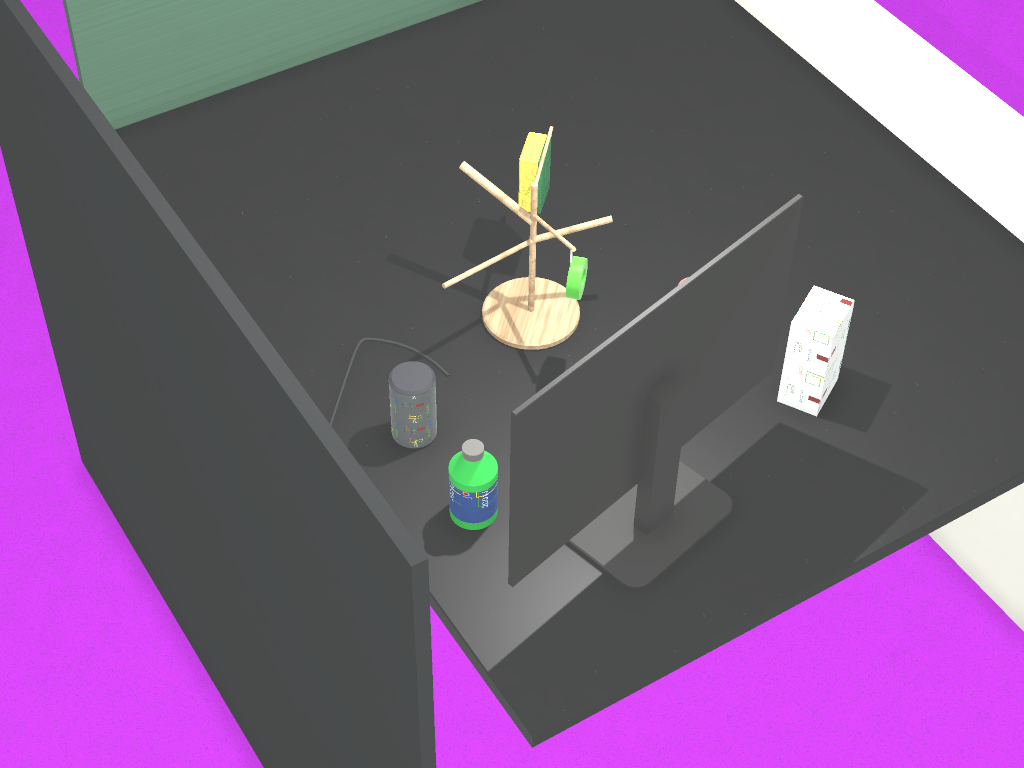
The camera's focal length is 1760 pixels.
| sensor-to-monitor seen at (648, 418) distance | 2.3 metres |
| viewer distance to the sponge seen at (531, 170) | 2.6 metres |
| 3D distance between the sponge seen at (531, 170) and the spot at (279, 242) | 0.5 metres |
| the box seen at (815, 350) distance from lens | 2.5 metres |
